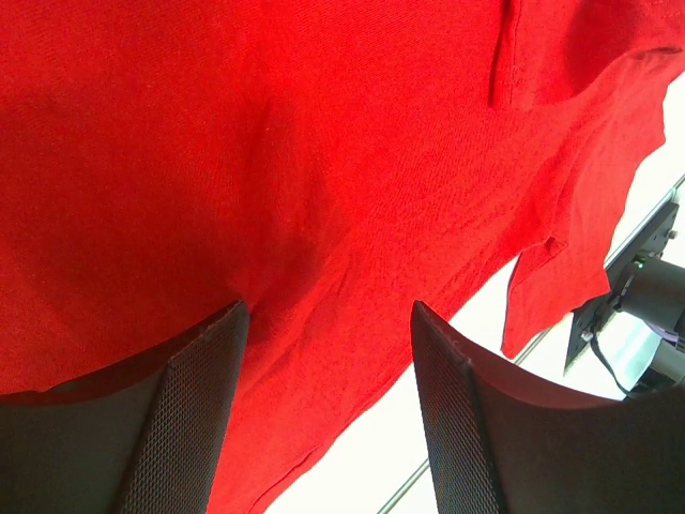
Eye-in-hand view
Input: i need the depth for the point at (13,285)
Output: approx. 10.3 cm
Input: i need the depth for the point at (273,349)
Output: approx. 16.9 cm
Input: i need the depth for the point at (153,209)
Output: approx. 11.7 cm
